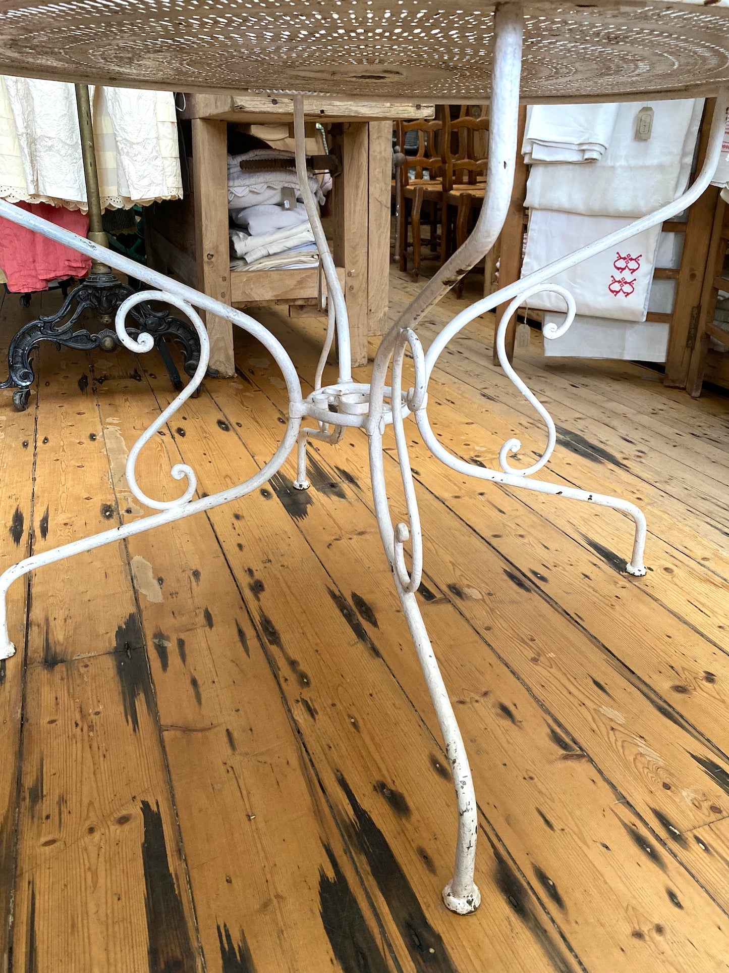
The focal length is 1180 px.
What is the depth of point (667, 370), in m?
3.24
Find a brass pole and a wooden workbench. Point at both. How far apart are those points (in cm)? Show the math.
Brass pole: pixel (91, 174), depth ~ 290.1 cm
Wooden workbench: pixel (351, 207), depth ~ 314.8 cm
Offset in the image plane ~ 63.7 cm
Depth offset = 314.8 - 290.1 = 24.7 cm
Distance = sqrt(offset in the image plane**2 + depth offset**2) = sqrt(63.7**2 + 24.7**2) = 68.3 cm
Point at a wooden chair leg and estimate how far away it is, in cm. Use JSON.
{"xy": [463, 228], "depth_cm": 452.1}
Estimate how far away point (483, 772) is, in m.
1.88
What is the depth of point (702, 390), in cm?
323.3
